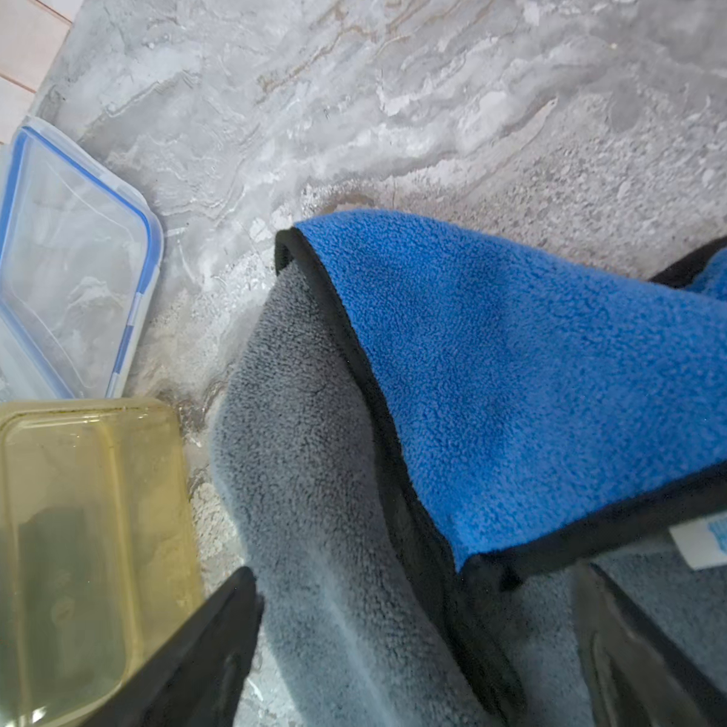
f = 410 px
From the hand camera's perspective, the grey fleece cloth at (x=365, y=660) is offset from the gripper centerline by 3.7 cm down.
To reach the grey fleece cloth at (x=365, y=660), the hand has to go left.
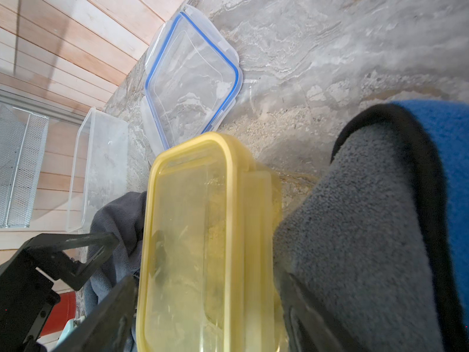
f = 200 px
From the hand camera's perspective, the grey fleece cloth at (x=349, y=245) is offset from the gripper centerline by 2.0 cm up.
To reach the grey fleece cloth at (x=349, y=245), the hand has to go right.
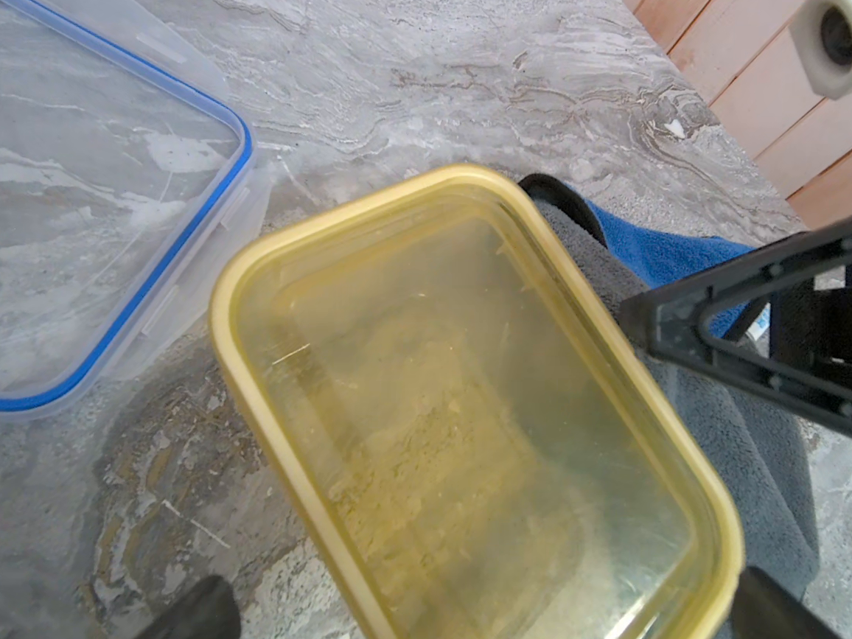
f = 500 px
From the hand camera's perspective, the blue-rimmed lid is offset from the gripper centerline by 4.8 cm up.
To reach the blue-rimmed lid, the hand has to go left.
